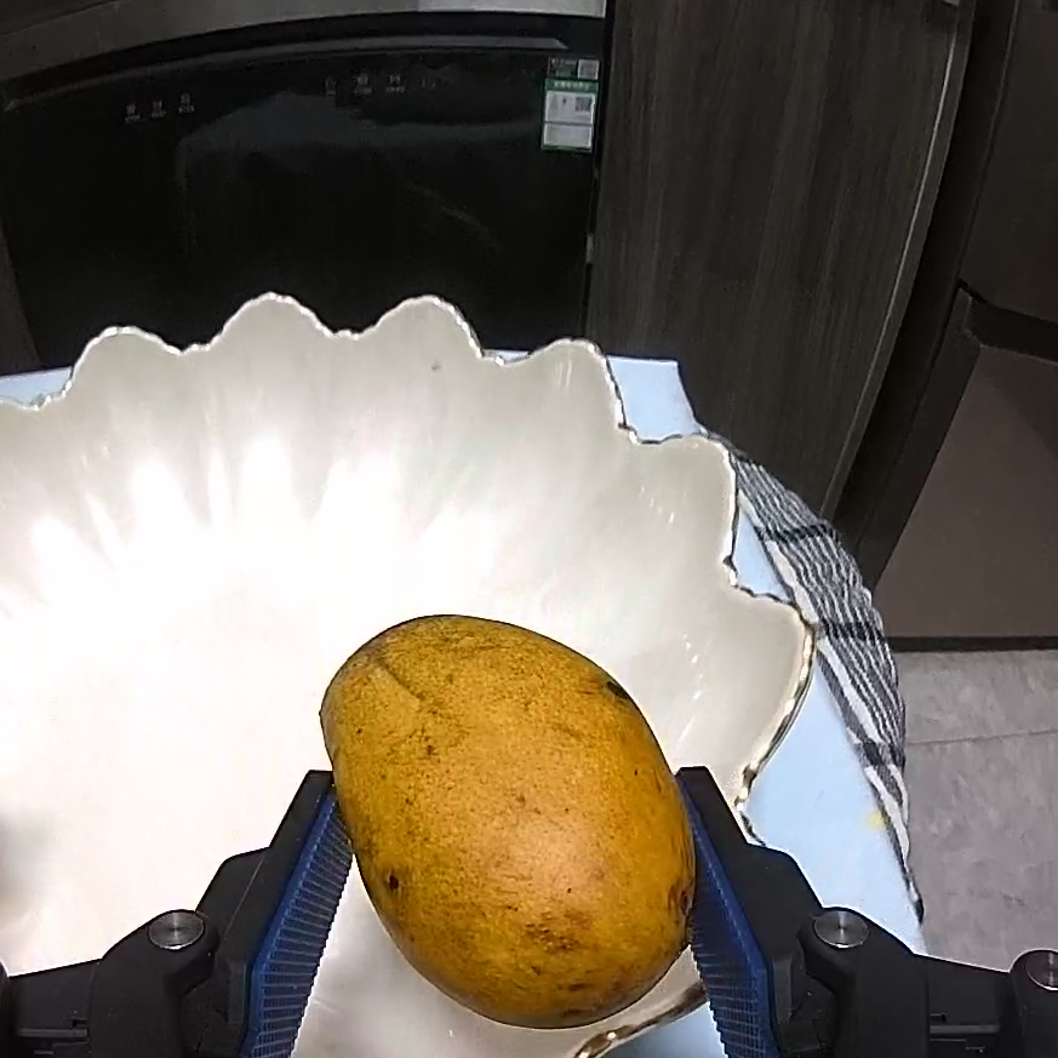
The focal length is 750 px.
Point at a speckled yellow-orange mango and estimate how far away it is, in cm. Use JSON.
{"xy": [510, 807], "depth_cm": 9.0}
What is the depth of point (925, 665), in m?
0.866
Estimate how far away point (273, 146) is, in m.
0.550
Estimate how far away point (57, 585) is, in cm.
23.1
